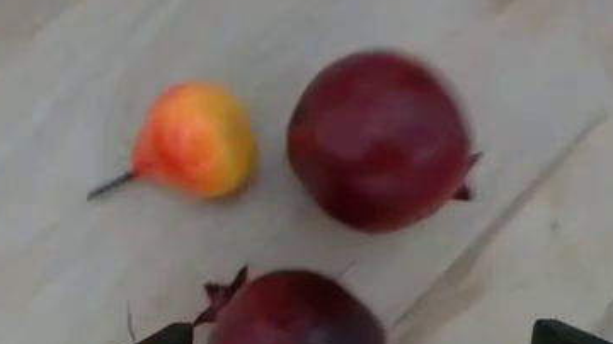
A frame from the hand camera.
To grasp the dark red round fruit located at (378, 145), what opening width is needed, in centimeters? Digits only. 4.3
